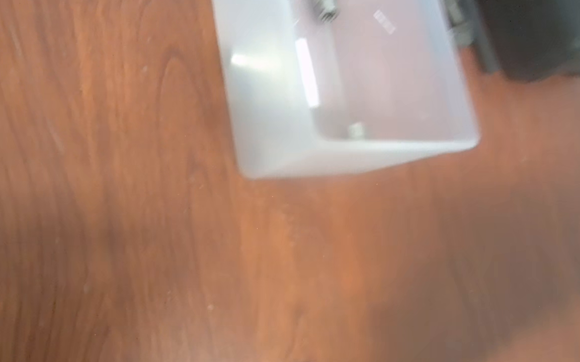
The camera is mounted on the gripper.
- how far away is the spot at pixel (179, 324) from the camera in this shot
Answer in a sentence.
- The spot at pixel (179, 324) is at a depth of 14.9 cm.
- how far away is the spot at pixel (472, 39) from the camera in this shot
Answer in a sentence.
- The spot at pixel (472, 39) is at a depth of 36.0 cm.
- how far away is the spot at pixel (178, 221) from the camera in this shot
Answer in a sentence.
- The spot at pixel (178, 221) is at a depth of 16.0 cm.
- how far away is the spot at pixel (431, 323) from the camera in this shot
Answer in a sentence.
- The spot at pixel (431, 323) is at a depth of 24.7 cm.
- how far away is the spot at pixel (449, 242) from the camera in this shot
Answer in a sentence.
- The spot at pixel (449, 242) is at a depth of 27.9 cm.
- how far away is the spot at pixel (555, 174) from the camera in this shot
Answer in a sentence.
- The spot at pixel (555, 174) is at a depth of 41.2 cm.
